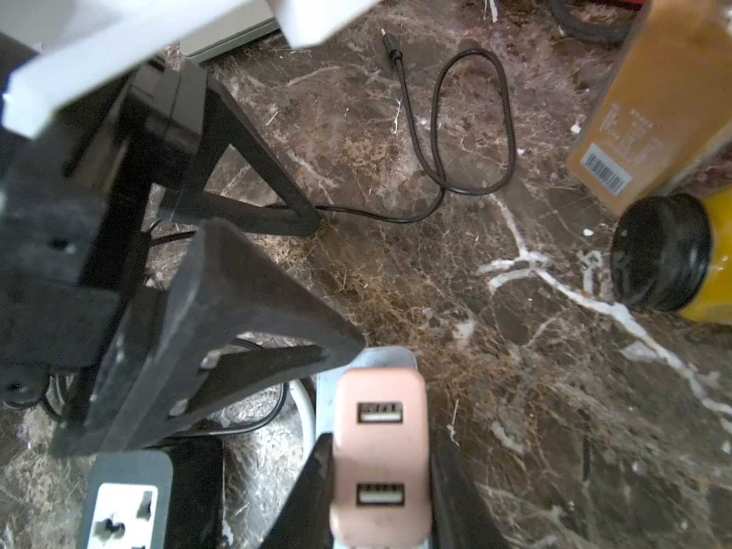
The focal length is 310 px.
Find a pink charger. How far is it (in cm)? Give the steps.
Pixel: (380, 508)
Opposite edges: (333, 457), (428, 457)
Size in the image = 428 - 333 = 95 px
Real size: about 2.4 cm
Depth = focal length * real size / size in the image = 310 * 2.4 / 95 = 7.8 cm
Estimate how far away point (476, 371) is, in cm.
14.9
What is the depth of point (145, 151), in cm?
8.8
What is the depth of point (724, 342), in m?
0.130
